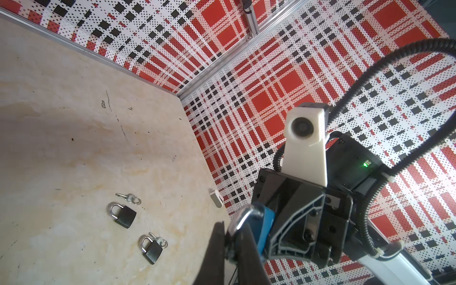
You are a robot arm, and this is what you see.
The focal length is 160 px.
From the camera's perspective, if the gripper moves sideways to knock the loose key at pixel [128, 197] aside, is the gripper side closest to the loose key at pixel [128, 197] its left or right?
left
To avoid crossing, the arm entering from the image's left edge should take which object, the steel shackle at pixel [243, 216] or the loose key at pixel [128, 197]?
the loose key
